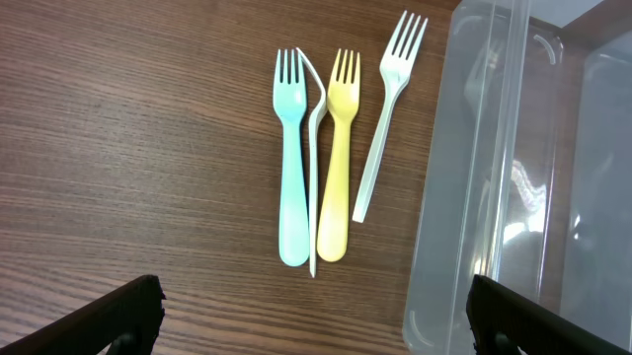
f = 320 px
- Would you disagree or agree with calling it a mistake to say the thin white fork located at (398, 59) is left of the gripper from the camera's view?
= agree
- Wiping the photo from its left edge toward its right edge, which gets reached sooner, the blue fork located at (290, 93) or the thin white fork located at (398, 59)?
= the blue fork
